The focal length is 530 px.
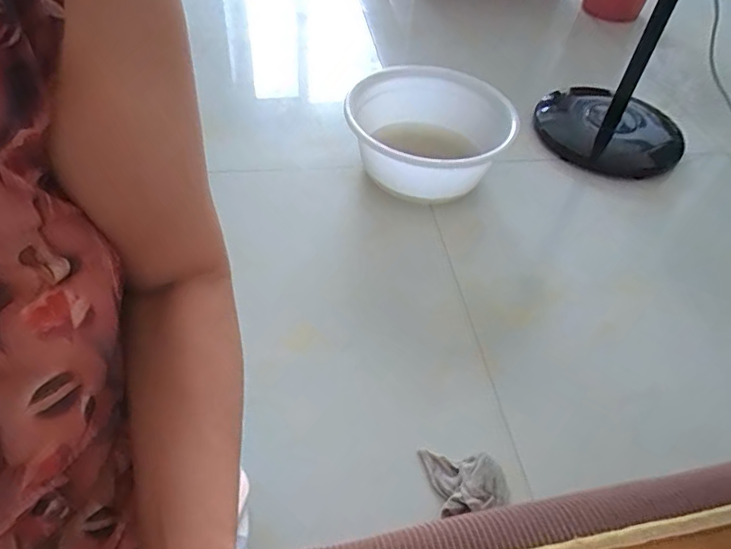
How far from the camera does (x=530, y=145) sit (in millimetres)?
1310

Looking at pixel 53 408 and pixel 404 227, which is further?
pixel 404 227

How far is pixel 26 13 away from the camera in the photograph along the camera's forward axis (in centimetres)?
17.7

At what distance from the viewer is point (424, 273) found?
1.03m

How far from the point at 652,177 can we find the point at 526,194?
0.34 m

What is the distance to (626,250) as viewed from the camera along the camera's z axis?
1515mm

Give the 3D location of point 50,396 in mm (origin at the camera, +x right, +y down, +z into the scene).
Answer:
(-141, 55, 239)

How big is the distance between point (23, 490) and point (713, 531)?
0.39 metres

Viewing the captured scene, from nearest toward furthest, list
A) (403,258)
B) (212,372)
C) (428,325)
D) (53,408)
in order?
(53,408)
(212,372)
(428,325)
(403,258)

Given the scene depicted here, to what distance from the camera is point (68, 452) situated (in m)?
0.25

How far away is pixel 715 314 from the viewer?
1611mm

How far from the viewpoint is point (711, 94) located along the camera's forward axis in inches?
62.60

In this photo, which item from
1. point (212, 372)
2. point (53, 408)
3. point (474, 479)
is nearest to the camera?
point (53, 408)

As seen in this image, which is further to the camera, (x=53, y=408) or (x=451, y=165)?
(x=451, y=165)

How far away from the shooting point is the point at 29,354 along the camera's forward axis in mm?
228

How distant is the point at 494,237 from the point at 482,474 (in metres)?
0.56

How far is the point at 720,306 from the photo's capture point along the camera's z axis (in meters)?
1.59

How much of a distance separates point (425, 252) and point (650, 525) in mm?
762

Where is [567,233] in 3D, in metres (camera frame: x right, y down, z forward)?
(0.591, -0.121, 1.564)

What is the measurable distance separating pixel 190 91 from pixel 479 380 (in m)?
0.71

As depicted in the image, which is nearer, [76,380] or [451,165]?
[76,380]

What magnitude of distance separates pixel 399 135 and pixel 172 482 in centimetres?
105.5

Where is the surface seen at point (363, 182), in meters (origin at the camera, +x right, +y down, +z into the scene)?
(-0.005, -0.202, 1.171)
